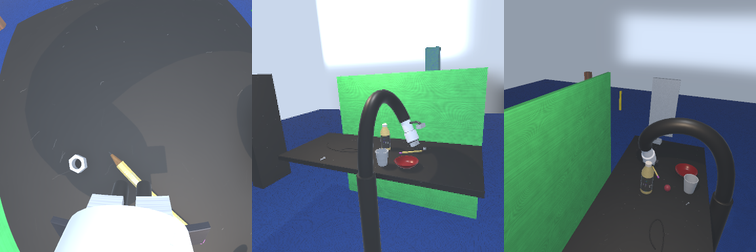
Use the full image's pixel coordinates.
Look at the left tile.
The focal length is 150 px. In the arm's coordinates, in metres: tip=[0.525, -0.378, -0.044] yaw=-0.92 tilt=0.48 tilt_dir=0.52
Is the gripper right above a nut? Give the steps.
Nut: at (73, 163)
Going straight down, the gripper lands at: (133, 185)
Gap right in the image: about -0.059 m
Gap up in the image: about 0.020 m
Image right, in the arm's axes = (cos(yaw), sin(yaw)) = (cos(-0.92), sin(-0.92)) = (0.606, -0.796)
Image up, in the arm's axes = (-sin(yaw), cos(yaw)) = (0.796, 0.606)
Move = gap right * image right + gap up * image up = -0.059 * (0.606, -0.796) + 0.020 * (0.796, 0.606) = (-0.020, 0.059) m
Target = tip + move = (0.525, -0.378) + (-0.020, 0.059) = (0.505, -0.319) m
Length of the move = sqrt((-0.020)^2 + 0.059^2) = 0.062 m
Lined up (within 0.02 m)? 0.062 >= 0.02, so no
